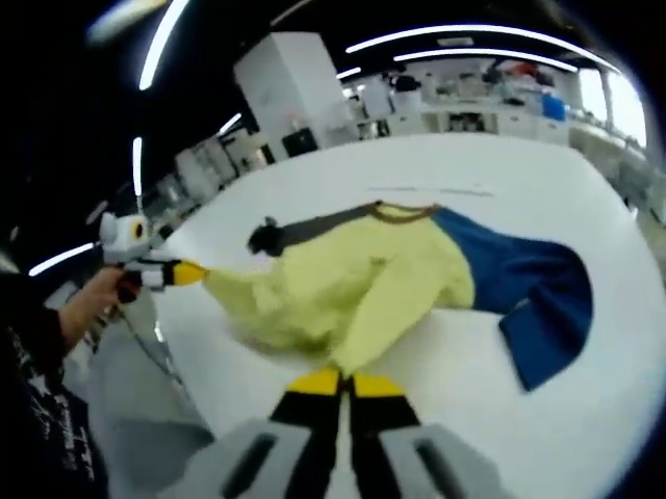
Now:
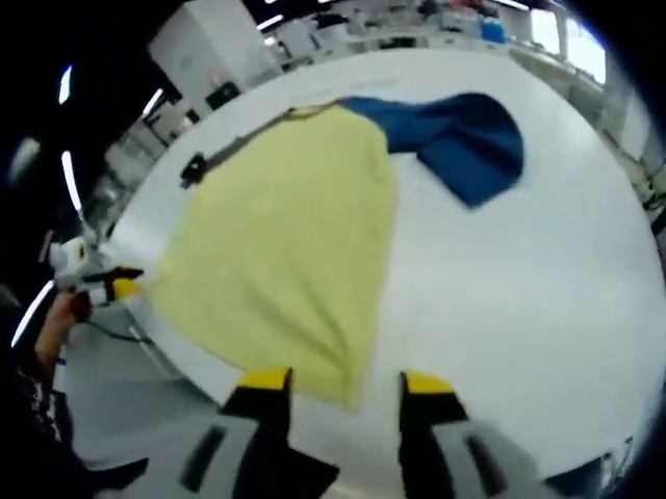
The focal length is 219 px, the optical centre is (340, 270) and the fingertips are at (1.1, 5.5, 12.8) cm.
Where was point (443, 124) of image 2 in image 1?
[530, 284]
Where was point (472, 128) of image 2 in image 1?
[554, 295]
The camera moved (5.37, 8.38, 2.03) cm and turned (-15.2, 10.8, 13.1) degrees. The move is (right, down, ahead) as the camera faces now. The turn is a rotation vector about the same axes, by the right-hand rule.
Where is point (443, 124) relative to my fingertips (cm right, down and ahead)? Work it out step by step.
In image 1: (530, 284)
Lens distortion: too large to triangulate
Depth by eye: about 18.3 cm
Right of the camera: about 11.4 cm
Down from the camera: about -16.2 cm
From the fingertips = (right, down, depth) - fingertips = (11.4, -16.2, 18.3) - (1.1, 5.5, 12.8) = (10.3, -21.7, 5.5) cm
Is that point where the fingertips would close? no
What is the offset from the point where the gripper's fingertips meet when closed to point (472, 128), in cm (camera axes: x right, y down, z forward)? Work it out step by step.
In image 1: (554, 295)
Lens distortion: too large to triangulate
Depth by eye: about 16.9 cm
Right of the camera: about 14.4 cm
Down from the camera: about -15.5 cm
From the fingertips = (right, down, depth) - fingertips = (14.4, -15.5, 16.9) - (1.1, 5.5, 12.8) = (13.3, -21.0, 4.1) cm
Is that point where the fingertips would close? no
